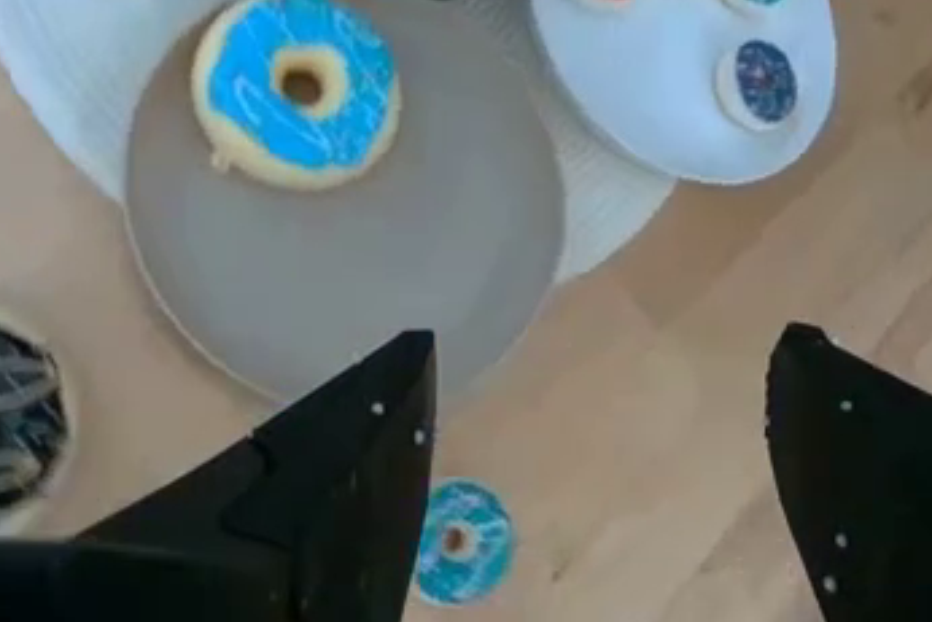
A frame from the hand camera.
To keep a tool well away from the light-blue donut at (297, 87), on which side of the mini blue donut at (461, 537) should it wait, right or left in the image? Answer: right
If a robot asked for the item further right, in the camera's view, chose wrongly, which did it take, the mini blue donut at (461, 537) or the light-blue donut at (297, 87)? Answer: the light-blue donut
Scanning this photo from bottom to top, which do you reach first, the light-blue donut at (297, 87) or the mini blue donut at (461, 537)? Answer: the mini blue donut
